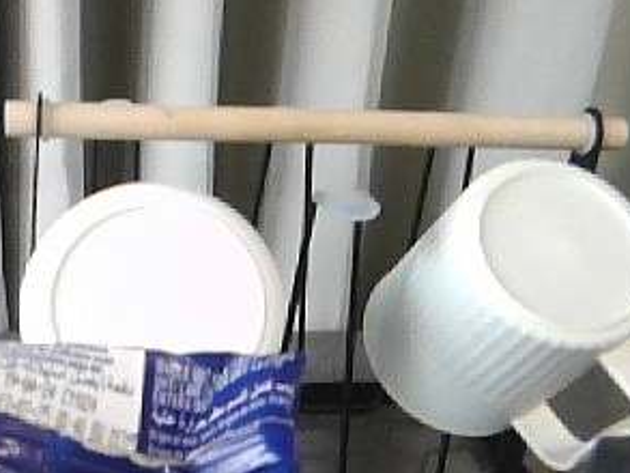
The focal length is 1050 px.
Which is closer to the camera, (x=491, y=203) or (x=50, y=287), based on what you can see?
(x=50, y=287)

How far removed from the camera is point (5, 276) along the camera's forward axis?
1.866 ft

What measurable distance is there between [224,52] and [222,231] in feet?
0.733

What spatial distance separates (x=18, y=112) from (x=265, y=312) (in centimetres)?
12.5

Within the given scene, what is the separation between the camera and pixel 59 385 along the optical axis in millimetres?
165

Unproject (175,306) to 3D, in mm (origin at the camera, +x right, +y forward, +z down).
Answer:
(-44, 331, 22)

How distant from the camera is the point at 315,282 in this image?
58.4 cm

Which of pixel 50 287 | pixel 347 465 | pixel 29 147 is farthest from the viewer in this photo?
pixel 29 147

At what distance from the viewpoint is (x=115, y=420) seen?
0.165 m

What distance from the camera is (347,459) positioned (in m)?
0.491

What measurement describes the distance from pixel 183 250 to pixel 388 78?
0.904ft

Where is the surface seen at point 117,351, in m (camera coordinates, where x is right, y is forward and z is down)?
(-0.033, 0.174, 0.019)

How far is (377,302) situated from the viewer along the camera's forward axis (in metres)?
0.437

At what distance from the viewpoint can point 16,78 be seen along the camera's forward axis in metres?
0.535

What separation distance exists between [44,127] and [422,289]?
0.152 metres

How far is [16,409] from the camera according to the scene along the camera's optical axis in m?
0.158

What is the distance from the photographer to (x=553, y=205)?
0.385 m

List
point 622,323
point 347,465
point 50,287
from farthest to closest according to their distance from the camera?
point 347,465
point 622,323
point 50,287

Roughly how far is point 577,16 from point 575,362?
24.6 centimetres

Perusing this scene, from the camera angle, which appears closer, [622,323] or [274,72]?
[622,323]

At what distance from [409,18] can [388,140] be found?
17.8 cm

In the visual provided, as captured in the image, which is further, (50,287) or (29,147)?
(29,147)

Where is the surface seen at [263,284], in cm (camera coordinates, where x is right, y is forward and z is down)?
(-1.7, 33.8, 1.6)
